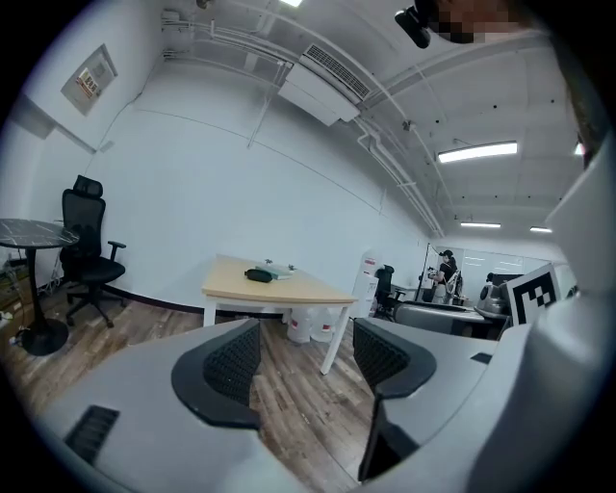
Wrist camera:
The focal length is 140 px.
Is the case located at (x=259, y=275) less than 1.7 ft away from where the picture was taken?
No.
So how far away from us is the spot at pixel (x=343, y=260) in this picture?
7.8 ft.
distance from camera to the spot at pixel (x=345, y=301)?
3.2 ft.
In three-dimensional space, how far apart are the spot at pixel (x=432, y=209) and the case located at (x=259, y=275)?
16.1 ft.
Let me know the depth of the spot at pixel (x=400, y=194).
10.5 ft.
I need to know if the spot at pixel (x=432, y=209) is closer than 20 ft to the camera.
Yes.
